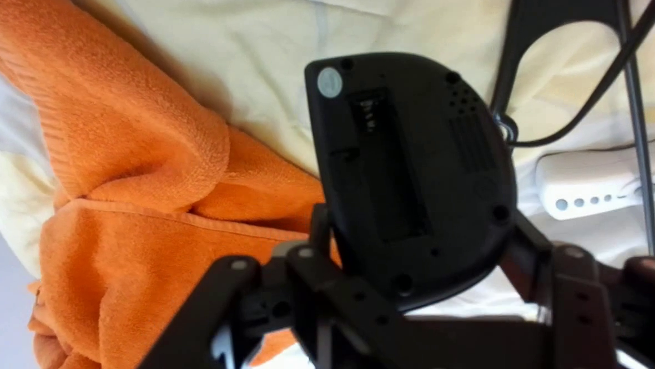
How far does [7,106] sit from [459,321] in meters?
0.30

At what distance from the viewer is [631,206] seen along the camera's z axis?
0.30 meters

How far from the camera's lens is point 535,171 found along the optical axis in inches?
11.80

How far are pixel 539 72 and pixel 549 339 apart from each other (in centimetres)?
17.8

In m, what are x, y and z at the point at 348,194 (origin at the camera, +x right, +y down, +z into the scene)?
(0.007, 0.003, 0.138)

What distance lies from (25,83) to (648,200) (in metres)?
0.40

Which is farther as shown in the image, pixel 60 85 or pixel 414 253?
pixel 60 85

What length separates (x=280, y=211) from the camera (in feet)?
1.00

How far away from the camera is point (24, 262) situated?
47.8 cm

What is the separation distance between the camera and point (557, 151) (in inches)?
11.16

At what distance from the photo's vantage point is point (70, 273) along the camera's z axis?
0.975 feet

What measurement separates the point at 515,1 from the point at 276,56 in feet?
0.40

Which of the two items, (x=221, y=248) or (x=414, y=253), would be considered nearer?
(x=414, y=253)

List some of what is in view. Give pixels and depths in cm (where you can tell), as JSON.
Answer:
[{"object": "white remote", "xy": [600, 180], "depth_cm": 27.6}, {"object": "alarm clock", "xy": [417, 186], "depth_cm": 13.9}, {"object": "cable", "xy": [627, 49]}]

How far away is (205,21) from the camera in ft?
0.68

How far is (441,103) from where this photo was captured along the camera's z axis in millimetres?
147

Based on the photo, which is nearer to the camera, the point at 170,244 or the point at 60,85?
the point at 60,85

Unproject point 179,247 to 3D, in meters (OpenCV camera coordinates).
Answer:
(-0.107, 0.045, 0.296)
